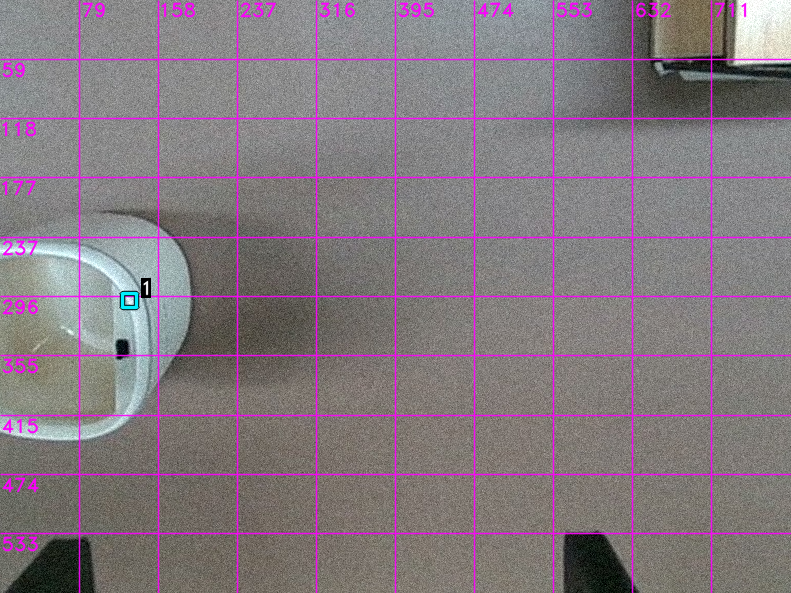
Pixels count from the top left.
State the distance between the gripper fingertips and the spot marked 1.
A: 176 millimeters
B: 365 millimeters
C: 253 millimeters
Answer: B
